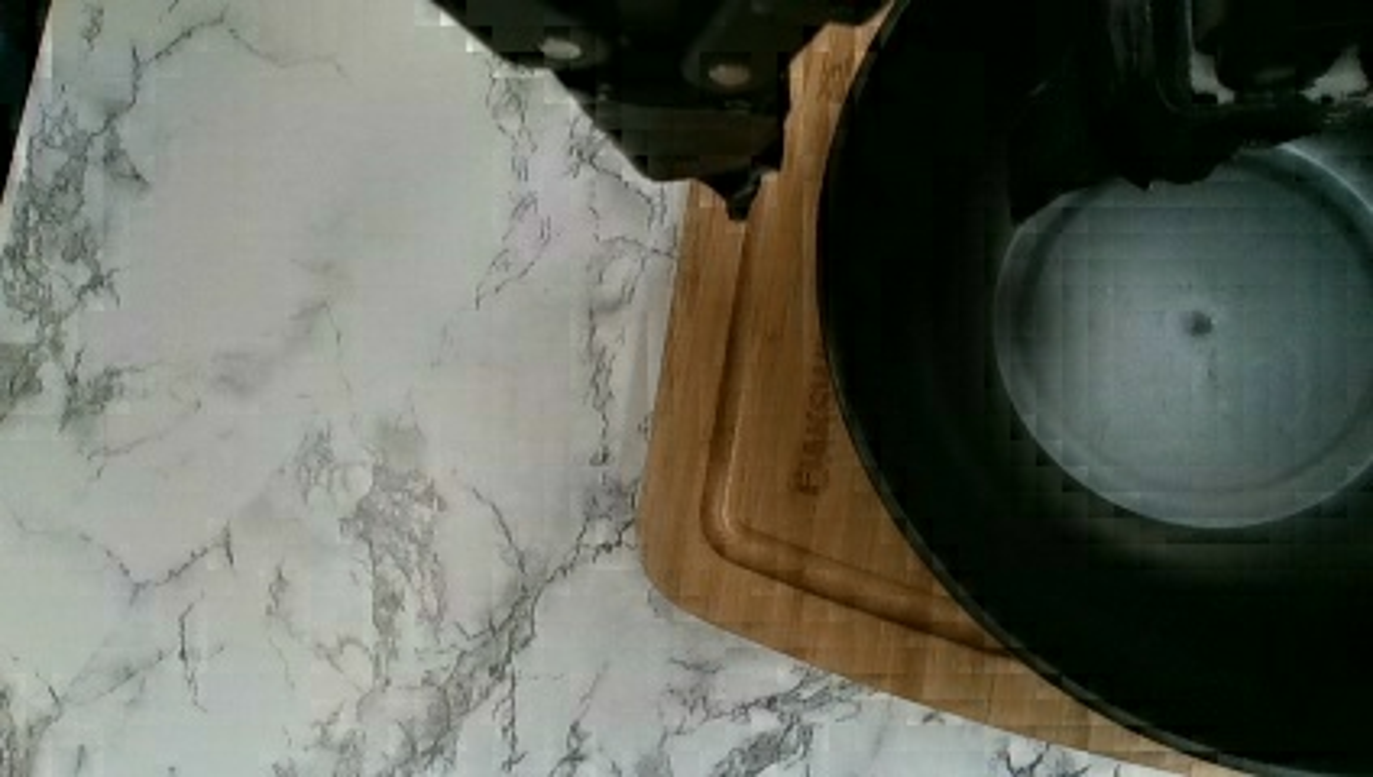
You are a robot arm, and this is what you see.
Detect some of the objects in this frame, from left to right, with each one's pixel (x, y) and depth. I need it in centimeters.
wooden cutting board: [759, 516], 23.5 cm
black pot: [1128, 428], 22.7 cm

